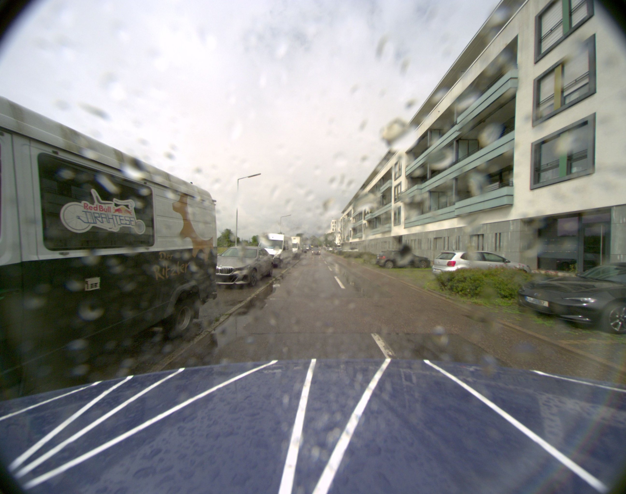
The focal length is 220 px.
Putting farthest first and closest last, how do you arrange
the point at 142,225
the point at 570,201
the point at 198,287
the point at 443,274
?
1. the point at 570,201
2. the point at 443,274
3. the point at 198,287
4. the point at 142,225

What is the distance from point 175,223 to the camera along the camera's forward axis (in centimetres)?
345

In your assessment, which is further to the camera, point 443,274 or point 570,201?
point 570,201

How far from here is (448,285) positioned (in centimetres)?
732

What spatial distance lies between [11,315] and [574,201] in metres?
17.0

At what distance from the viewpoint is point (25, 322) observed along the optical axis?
65.5 inches

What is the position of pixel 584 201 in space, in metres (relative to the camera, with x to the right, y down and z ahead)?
(12.20, -2.16, 9.92)

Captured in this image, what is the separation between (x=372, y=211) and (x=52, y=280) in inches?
1917

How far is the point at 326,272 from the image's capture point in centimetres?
1387

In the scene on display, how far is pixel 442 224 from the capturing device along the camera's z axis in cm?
2127

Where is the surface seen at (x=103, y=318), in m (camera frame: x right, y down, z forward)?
(-2.17, 0.71, 2.26)

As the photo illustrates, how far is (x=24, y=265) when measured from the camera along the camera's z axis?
1.64 metres

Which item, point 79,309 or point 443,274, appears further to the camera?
point 443,274

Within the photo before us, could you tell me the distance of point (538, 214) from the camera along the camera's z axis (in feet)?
39.3

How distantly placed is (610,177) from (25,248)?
16.4m

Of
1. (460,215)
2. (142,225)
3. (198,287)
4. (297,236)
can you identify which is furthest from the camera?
(297,236)

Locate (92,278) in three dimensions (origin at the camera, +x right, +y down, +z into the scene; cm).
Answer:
(-215, 28, 213)

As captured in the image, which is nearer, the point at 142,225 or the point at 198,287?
the point at 142,225

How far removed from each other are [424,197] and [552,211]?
16270 millimetres

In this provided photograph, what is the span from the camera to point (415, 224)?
27.3 metres

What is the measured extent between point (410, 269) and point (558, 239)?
309 inches

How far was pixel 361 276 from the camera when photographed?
12.1 m

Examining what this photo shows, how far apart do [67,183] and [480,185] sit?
2470cm
